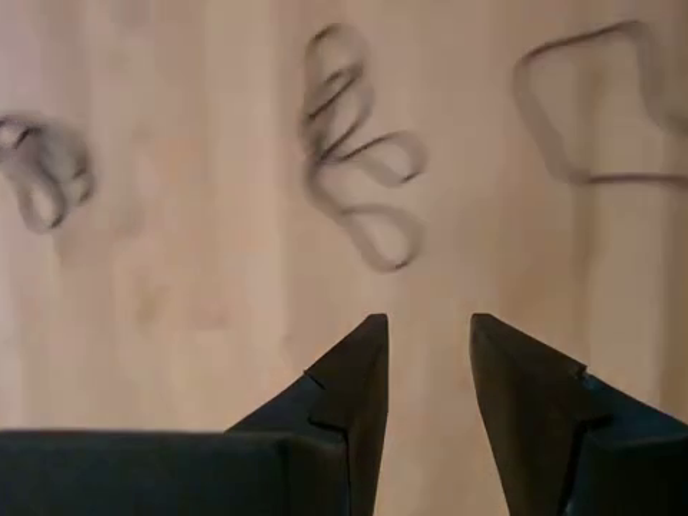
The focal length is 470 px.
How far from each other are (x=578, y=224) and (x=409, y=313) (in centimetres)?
11.7

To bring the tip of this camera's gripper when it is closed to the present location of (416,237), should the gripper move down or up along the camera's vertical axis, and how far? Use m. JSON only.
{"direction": "up", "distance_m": 0.033}

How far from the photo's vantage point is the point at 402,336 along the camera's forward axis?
302 mm

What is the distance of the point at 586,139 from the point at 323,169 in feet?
0.53

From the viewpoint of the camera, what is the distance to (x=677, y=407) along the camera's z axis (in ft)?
0.84

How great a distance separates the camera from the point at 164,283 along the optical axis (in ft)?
1.15

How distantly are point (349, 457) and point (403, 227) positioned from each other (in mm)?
240

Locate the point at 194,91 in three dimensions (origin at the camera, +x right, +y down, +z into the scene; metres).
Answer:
(-0.100, -0.113, 0.324)

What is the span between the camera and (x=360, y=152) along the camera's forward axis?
29.5 cm

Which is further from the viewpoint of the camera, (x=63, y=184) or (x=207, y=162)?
(x=63, y=184)

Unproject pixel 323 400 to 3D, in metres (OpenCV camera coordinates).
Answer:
(-0.003, 0.020, 0.067)

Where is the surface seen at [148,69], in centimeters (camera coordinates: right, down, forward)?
(-13.3, -13.0, 33.2)

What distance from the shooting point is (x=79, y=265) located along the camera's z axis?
371mm

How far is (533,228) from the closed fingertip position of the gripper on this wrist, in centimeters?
19.0

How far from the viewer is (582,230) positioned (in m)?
0.26

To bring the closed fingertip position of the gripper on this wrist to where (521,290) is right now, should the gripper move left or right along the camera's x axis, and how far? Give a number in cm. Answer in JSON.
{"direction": "right", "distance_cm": 8.8}

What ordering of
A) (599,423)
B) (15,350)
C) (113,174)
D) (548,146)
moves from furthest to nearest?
(15,350), (113,174), (548,146), (599,423)

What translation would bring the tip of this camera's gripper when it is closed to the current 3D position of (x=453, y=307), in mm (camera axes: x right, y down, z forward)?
(49, 11, 182)

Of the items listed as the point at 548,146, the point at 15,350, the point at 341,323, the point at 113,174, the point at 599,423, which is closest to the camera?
the point at 599,423

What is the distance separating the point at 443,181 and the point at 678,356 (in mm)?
174

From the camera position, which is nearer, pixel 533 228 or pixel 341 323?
pixel 533 228

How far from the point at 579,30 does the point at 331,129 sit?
6.11 inches

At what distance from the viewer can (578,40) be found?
249 mm

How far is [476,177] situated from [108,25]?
0.27 m

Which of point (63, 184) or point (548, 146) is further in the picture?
point (63, 184)

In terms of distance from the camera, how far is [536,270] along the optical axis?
0.27m

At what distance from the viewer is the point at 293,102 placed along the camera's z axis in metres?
0.30
